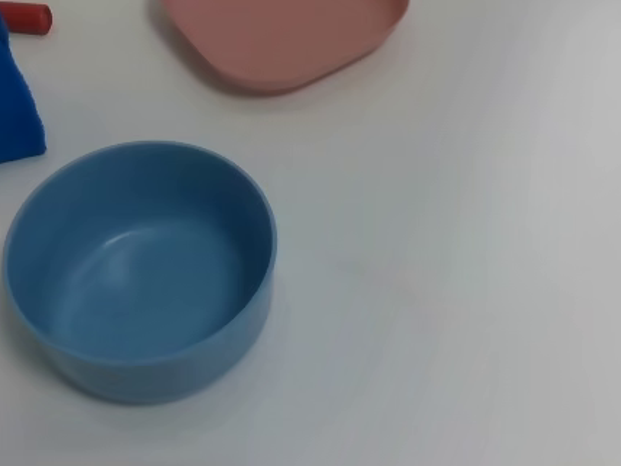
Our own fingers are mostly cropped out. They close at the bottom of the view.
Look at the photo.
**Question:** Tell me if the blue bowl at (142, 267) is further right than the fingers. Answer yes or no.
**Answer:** no

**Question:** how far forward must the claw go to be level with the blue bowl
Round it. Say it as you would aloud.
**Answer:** eleven inches

